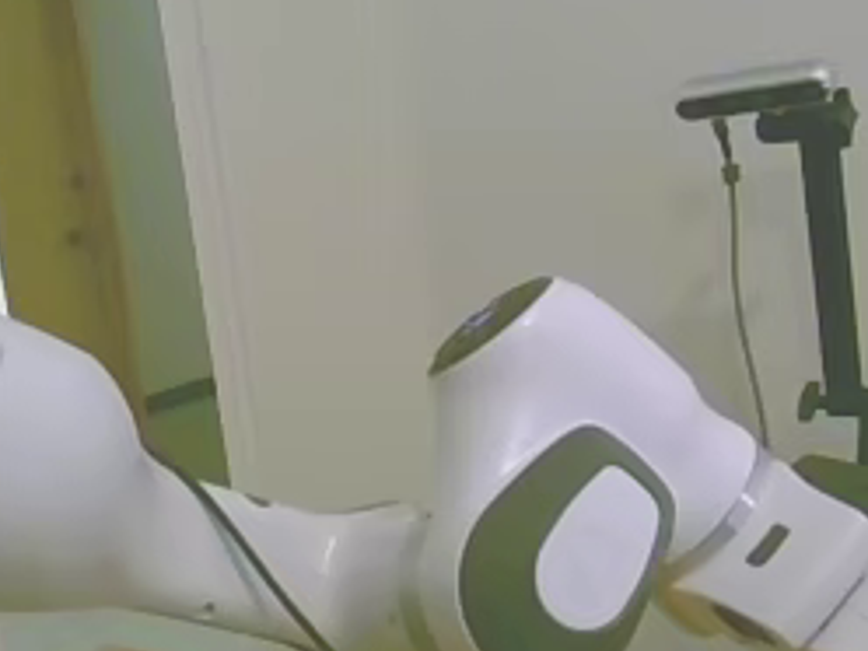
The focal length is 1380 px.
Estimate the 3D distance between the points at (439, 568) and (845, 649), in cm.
16.9
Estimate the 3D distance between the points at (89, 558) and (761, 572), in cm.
28.4
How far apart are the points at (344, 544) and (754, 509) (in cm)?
18.2
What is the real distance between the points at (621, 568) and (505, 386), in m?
0.088
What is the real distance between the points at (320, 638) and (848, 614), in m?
0.226
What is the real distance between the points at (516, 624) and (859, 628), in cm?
14.6
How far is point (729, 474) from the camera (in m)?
0.594
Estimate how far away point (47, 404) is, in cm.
45.6
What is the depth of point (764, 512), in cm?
59.5
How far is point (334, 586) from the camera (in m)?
0.629
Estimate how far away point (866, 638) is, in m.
0.558
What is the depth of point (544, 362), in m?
0.570
